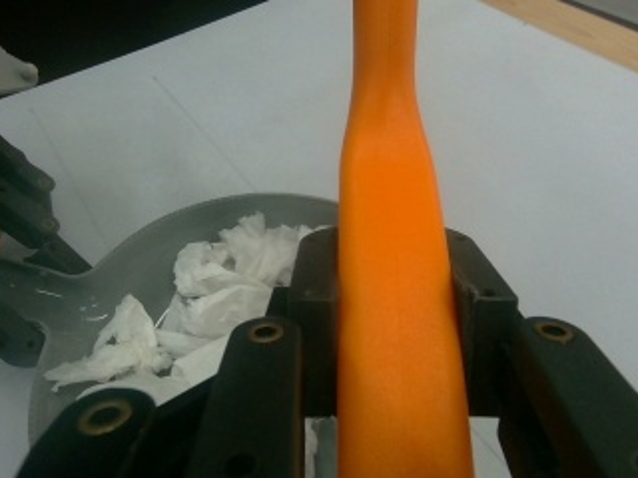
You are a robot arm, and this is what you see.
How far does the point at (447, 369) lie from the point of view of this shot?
about 7.4 cm
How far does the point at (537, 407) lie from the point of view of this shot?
about 6.0 cm
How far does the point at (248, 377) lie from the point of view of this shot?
about 6.2 cm
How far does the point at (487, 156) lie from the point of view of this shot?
about 28.3 cm
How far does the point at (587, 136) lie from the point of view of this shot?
about 28.6 cm
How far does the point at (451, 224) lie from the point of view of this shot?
about 25.3 cm
